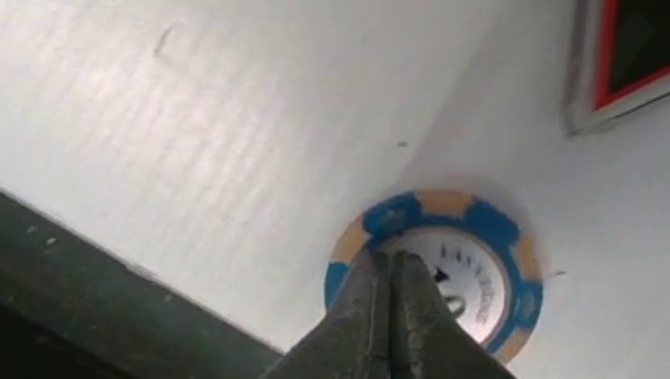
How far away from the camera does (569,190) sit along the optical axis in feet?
0.483

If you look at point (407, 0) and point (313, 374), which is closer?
point (313, 374)

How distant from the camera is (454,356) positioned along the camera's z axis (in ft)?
0.312

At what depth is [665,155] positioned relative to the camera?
0.470ft

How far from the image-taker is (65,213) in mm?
156

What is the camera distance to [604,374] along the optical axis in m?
0.160

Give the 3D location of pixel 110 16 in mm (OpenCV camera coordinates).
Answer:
(-37, -29, 143)

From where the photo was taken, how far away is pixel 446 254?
150 millimetres

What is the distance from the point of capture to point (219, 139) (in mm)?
150

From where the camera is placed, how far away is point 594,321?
0.513ft

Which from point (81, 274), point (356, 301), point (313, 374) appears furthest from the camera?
point (81, 274)

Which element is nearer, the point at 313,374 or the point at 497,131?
the point at 313,374

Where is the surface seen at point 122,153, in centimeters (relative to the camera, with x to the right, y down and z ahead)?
(-3.7, -0.6, 15.2)

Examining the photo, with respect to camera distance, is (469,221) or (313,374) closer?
(313,374)

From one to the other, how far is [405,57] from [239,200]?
0.040 m

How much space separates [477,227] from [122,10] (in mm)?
71

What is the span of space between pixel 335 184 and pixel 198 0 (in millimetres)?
39

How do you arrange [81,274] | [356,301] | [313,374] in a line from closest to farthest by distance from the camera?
[313,374], [356,301], [81,274]

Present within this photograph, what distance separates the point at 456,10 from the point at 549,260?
0.161 ft

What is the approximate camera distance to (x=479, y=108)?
14.3 centimetres

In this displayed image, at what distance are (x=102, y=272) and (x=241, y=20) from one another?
0.066 m

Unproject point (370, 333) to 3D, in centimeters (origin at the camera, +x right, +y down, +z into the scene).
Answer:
(0.5, 1.8, 10.4)
